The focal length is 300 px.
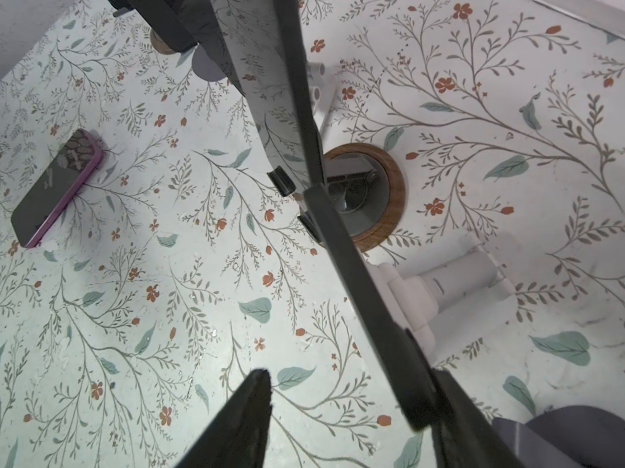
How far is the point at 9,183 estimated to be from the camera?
1.611ft

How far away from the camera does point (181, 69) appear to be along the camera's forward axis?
1.316 feet

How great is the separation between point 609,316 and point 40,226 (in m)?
0.57

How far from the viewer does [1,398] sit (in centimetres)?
37.8

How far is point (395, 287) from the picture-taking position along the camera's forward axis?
0.489ft

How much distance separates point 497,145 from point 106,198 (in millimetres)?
426

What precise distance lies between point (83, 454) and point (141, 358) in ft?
0.30

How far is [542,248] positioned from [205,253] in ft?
0.94

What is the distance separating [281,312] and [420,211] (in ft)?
0.46

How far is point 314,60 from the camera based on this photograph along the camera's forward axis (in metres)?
0.32

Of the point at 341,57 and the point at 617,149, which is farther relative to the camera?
the point at 341,57

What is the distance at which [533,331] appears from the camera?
18.4 centimetres

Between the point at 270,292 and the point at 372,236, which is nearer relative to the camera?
the point at 372,236

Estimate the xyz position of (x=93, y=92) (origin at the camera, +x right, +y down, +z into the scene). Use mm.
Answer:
(-313, -194, 470)

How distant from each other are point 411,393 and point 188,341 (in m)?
0.27

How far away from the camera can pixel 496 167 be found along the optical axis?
0.703 feet

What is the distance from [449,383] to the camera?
0.270 feet

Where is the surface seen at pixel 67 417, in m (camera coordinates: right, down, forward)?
(-0.230, 0.163, 0.332)

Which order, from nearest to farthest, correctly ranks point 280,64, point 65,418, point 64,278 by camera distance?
point 280,64 < point 65,418 < point 64,278

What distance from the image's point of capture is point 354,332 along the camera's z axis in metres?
0.23

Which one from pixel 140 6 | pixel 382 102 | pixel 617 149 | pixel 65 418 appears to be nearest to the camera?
pixel 617 149

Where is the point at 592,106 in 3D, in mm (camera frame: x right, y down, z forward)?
(207, -89, 195)

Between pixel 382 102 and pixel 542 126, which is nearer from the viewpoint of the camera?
pixel 542 126
